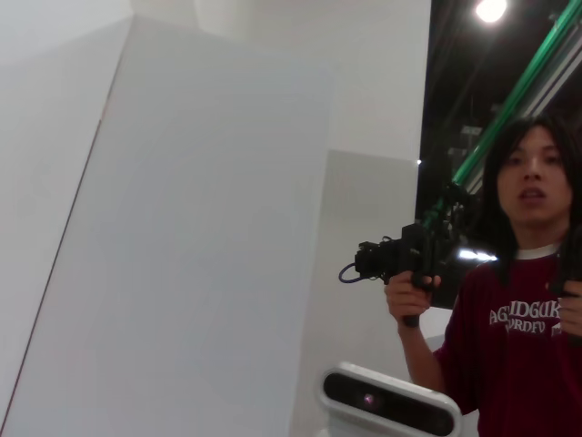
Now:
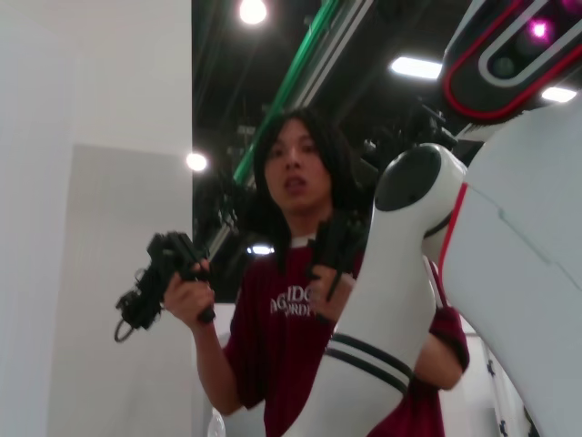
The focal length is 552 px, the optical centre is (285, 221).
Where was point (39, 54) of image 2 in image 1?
[306, 77]
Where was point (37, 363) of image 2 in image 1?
[293, 343]
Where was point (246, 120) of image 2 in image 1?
[473, 121]
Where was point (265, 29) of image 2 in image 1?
[503, 25]
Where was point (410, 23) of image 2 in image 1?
out of view
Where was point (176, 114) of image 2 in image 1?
[407, 120]
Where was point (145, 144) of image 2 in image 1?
[374, 149]
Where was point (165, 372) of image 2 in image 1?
[380, 368]
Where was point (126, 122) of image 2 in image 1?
[359, 128]
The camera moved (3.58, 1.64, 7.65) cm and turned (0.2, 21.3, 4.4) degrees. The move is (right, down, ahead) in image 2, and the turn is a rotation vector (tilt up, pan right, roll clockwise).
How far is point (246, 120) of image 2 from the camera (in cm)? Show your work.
Match in image 1: (473, 121)
Lens distortion: small
With the camera's turn undone = (473, 121) rotated by (-0.2, -21.3, -4.4) degrees = (253, 122)
Shift in x = 253 − 246 = 7 px, too small to triangulate
Estimated depth ≈ 529.5 cm
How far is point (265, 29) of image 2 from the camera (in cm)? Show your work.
Match in image 1: (503, 25)
Lens distortion: small
With the camera's turn undone = (503, 25) rotated by (-0.2, -21.3, -4.4) degrees = (273, 32)
Shift in x = 273 − 265 = 8 px, too small to triangulate
Estimated depth ≈ 427.2 cm
